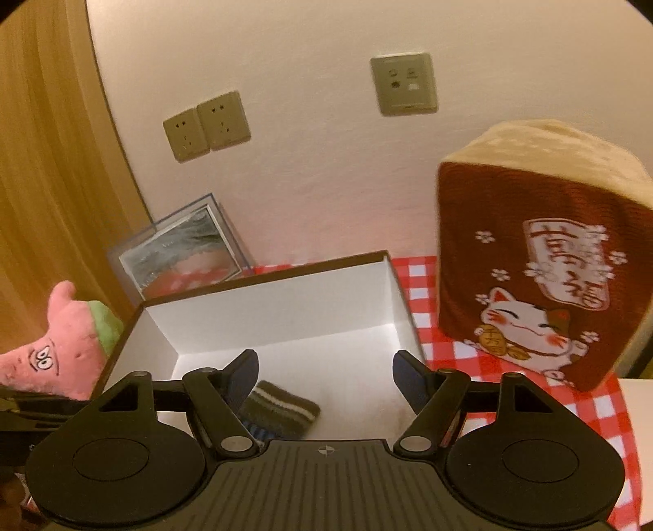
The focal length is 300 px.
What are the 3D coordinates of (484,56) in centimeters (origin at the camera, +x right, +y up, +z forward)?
(22.1, 31.3, 29.3)

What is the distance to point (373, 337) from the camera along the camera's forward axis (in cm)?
38.9

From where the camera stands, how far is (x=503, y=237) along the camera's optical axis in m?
0.236

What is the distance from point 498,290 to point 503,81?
30.6 centimetres

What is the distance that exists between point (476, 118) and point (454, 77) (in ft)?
0.223

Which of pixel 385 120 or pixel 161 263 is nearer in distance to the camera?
pixel 385 120

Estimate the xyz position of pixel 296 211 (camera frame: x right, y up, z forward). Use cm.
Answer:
(-5.1, 12.3, 52.2)

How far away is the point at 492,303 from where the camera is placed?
0.924 ft

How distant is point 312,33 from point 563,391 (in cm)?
56.3

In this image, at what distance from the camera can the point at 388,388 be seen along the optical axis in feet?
1.059

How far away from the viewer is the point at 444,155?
40.4 centimetres

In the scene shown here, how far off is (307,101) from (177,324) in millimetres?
379

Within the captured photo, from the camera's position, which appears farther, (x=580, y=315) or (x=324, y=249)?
(x=324, y=249)

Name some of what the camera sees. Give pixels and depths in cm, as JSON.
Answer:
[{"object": "red-and-white checked tablecloth", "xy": [424, 311], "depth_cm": 40.8}, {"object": "blocky brown-and-tan cushion", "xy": [538, 262], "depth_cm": 22.0}]

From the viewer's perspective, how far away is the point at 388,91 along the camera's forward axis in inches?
14.28

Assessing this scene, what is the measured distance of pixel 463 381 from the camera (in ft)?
0.282

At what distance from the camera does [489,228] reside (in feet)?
0.799

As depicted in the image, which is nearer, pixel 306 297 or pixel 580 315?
pixel 580 315
